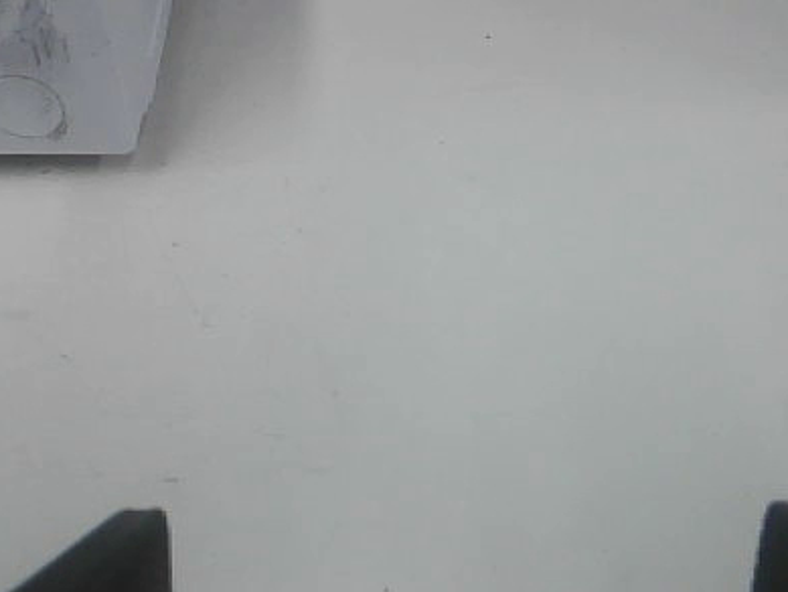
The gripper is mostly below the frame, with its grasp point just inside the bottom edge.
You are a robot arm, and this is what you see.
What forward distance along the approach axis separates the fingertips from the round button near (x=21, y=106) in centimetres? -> Close to 38.0 centimetres.
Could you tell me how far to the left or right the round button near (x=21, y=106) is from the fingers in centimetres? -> From here, 19.7 centimetres left.
